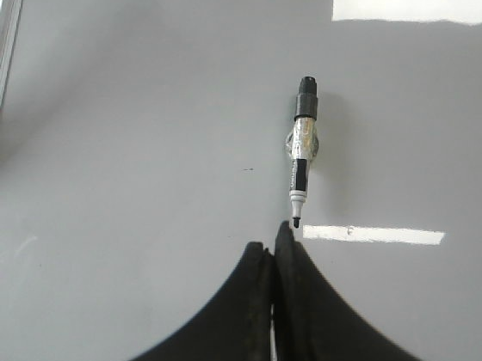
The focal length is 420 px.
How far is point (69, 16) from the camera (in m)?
0.421
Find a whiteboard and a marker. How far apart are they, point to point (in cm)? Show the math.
Whiteboard: pixel (130, 161), depth: about 38.8 cm
Marker: pixel (301, 147), depth: about 36.4 cm
Difference in the image plane: about 15.6 cm
Depth difference = 38.8 - 36.4 = 2.4 cm
Straight-line distance = sqrt(difference in the image plane^2 + depth difference^2) = sqrt(15.6^2 + 2.4^2) = 15.8 cm
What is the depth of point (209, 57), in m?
0.411
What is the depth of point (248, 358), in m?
0.064
